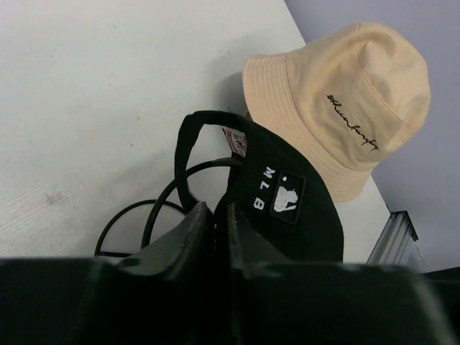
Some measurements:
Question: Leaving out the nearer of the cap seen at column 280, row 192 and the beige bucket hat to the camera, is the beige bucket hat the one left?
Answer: yes

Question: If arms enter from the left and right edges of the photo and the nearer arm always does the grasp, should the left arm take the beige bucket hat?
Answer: no

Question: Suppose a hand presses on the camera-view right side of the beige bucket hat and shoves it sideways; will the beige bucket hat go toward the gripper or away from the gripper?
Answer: toward the gripper

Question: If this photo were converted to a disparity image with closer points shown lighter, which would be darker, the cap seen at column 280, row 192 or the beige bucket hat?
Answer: the beige bucket hat

